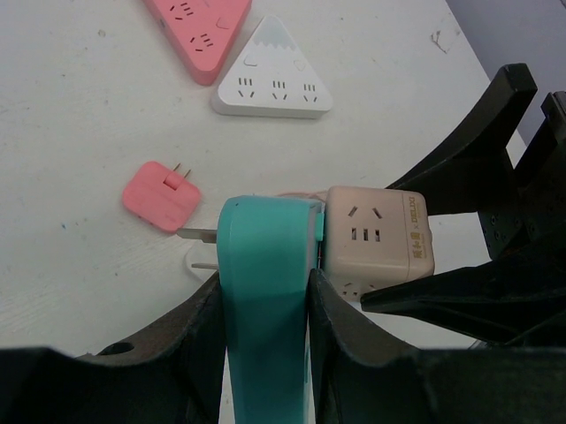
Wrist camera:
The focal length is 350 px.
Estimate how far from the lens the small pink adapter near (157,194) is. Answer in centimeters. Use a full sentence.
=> Measured from the camera, the small pink adapter near (157,194) is 33.4 centimeters away.
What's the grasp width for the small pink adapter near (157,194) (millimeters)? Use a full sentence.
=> The small pink adapter near (157,194) is approximately 64 millimeters in width.
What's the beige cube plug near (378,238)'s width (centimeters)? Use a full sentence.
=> Measured across, the beige cube plug near (378,238) comes to 5.7 centimeters.
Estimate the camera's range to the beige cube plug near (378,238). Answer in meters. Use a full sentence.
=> The camera sees the beige cube plug near (378,238) at a depth of 0.185 meters.
